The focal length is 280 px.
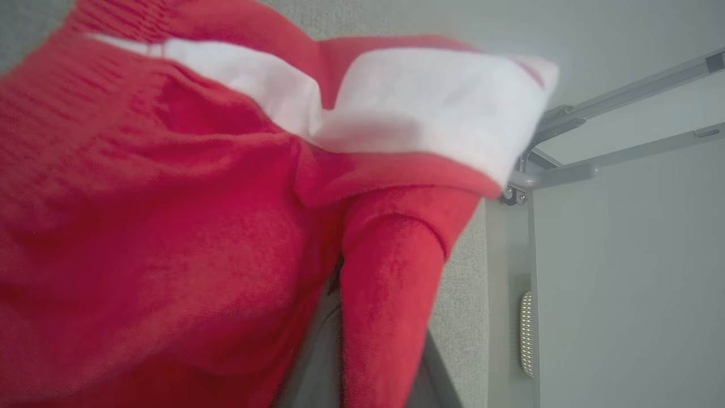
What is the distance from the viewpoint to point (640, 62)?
0.419 m

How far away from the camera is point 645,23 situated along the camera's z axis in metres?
0.368

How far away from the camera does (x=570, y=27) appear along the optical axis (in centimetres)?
39.6

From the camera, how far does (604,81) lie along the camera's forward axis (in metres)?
0.464

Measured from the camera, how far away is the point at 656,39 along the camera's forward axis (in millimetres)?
381
